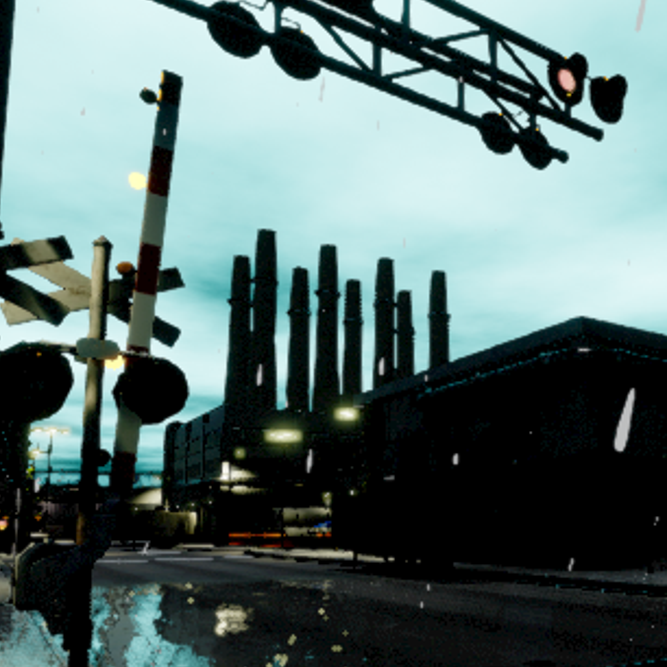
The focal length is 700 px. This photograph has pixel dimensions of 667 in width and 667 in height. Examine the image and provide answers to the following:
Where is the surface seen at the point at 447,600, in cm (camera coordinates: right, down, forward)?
(323, 759, 1859)

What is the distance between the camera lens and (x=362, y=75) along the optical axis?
995 cm

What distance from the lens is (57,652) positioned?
10.7 meters

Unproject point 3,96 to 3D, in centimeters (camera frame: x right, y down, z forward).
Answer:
(-289, -206, 757)

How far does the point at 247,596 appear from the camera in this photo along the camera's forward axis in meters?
21.4

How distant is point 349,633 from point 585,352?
18.7 m

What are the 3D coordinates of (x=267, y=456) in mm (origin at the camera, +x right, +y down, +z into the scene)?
(-6770, 14148, 78825)

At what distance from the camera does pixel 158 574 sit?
32779 mm

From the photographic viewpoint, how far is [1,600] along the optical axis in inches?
761

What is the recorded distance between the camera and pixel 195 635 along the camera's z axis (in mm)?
13787

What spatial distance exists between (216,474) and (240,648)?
6821 centimetres

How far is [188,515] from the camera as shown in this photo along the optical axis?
7722 cm

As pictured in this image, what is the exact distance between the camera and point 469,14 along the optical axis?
997 centimetres

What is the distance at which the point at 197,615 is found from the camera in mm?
16920

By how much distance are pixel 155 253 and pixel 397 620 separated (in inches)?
389
